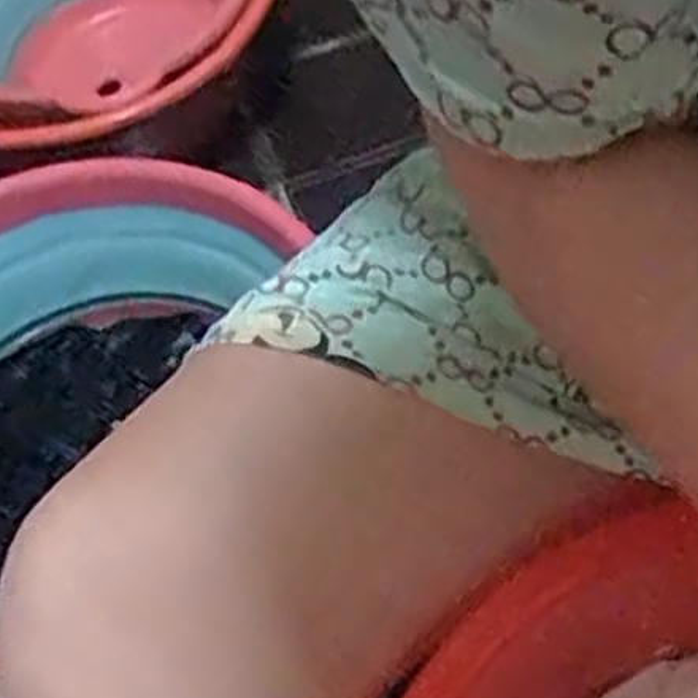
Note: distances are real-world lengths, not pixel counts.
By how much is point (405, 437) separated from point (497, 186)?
0.095m

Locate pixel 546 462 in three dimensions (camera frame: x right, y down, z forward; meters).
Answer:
(0.075, 0.043, 0.410)

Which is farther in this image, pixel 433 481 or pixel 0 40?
pixel 0 40

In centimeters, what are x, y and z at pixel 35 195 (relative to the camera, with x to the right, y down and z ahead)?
(-22.1, -10.7, 82.0)

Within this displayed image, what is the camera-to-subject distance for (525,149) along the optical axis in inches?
12.94

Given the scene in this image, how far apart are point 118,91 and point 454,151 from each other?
52.9 cm

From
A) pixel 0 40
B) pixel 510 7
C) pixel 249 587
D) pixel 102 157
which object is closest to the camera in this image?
pixel 510 7

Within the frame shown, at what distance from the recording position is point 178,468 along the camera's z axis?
375 mm

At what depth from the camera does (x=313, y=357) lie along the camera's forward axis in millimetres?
397

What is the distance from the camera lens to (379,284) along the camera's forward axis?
0.419m

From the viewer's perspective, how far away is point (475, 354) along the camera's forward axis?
1.338 ft

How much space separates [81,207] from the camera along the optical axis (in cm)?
84.2

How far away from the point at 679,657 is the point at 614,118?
0.279 m

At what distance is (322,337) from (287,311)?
0.020 metres

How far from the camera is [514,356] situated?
41.1cm

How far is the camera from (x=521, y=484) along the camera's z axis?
408 millimetres

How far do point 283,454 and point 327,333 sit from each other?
5.0cm

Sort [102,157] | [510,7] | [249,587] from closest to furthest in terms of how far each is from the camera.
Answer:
[510,7] < [249,587] < [102,157]

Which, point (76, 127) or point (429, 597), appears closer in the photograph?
point (429, 597)

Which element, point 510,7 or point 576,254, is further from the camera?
point 576,254

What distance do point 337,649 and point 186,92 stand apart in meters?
0.579

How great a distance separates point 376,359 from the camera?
1.311ft

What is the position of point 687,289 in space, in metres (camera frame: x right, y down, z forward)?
(0.117, -0.021, 0.372)
